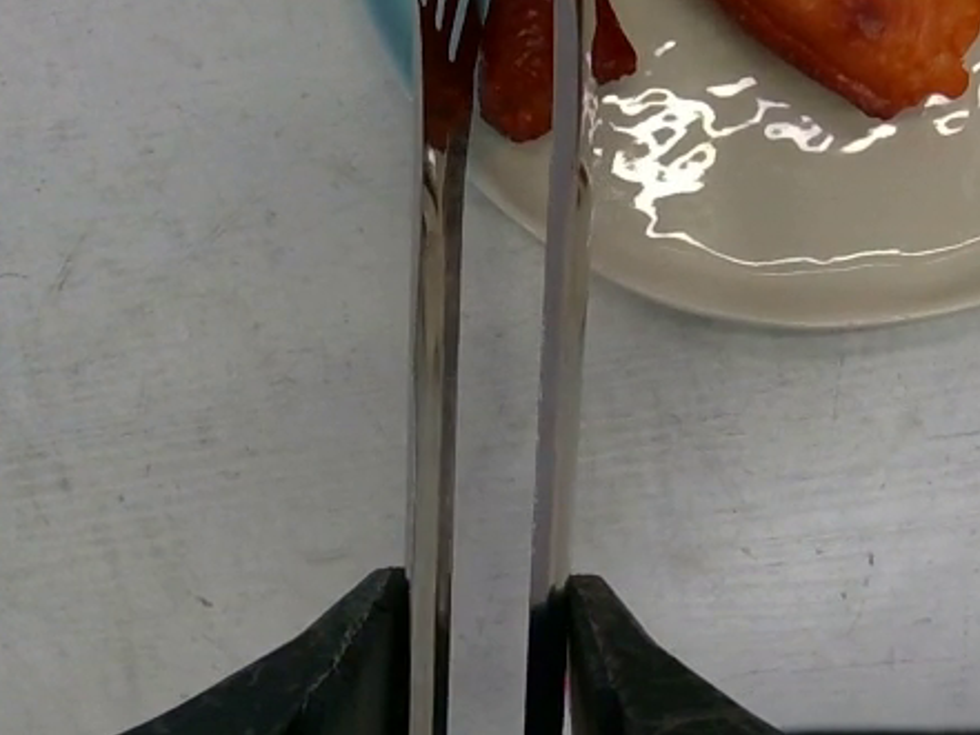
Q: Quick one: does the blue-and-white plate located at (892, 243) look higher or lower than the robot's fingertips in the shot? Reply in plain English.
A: In the shot, the blue-and-white plate located at (892, 243) appears higher than the robot's fingertips.
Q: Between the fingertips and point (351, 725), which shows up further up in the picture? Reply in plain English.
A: In the picture, the fingertips appear further up.
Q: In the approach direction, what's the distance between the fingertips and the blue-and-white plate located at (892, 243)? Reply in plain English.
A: That'd be 7.6 cm.
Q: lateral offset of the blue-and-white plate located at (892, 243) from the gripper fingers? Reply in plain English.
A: 8.3 cm right, more or less.
